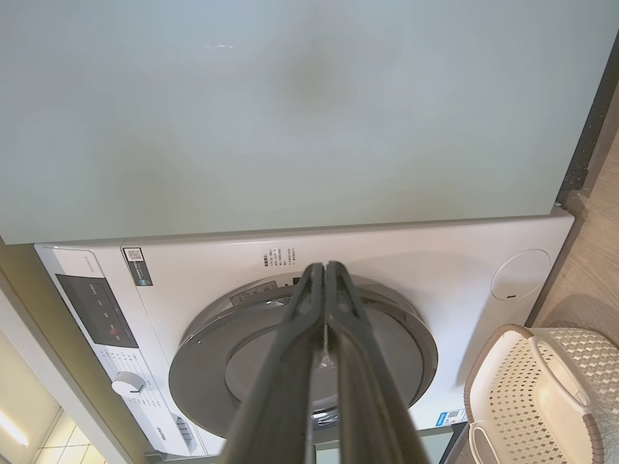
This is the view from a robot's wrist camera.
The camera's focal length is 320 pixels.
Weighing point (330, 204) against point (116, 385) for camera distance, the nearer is point (330, 204).
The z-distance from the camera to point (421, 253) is 0.466 m.
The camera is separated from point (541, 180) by 0.422 m.
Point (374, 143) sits 0.379 m from the camera.
